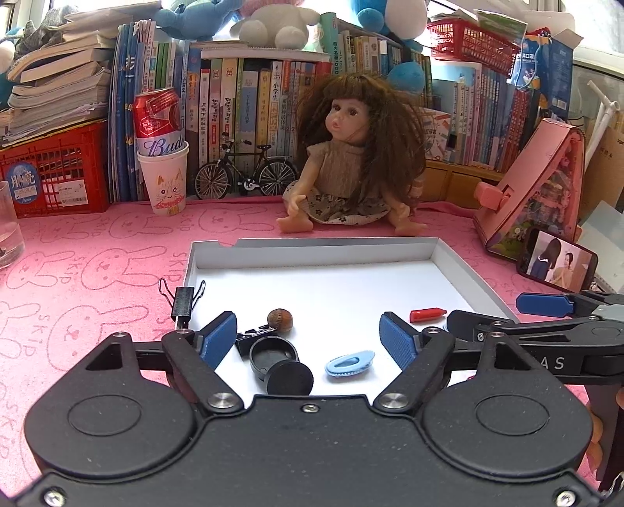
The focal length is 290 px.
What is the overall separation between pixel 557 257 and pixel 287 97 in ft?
1.671

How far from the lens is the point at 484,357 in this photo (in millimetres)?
76

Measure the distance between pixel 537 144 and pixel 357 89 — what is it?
0.316 metres

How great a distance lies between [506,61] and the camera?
444 millimetres

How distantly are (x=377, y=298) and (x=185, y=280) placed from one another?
7.29 inches

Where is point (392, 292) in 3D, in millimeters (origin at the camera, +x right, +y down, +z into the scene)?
(87, 50, 298)

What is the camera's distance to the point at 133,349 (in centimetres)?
7.9

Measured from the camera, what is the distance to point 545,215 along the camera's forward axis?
1.165 feet

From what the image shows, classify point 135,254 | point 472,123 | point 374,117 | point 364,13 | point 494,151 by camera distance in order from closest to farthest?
point 135,254 → point 374,117 → point 364,13 → point 472,123 → point 494,151

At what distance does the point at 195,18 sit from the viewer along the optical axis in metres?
0.333

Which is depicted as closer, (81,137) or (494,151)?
(81,137)

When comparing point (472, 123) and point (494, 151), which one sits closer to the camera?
point (472, 123)

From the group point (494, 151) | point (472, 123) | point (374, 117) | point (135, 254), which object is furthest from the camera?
point (494, 151)

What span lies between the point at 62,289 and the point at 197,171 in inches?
11.36

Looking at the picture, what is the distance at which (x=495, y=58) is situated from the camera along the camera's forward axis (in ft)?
1.448

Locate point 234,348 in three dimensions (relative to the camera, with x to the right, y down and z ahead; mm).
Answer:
(-59, 80, 212)

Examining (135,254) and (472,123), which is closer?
(135,254)

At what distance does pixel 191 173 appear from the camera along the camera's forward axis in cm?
44.4

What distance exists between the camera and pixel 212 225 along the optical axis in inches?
15.15

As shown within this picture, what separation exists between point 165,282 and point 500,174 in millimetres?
692

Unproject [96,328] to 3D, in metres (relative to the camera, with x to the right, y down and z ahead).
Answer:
(-0.191, 0.074, 0.200)

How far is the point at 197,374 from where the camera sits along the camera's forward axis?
0.069m

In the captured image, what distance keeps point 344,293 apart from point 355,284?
0.070 feet
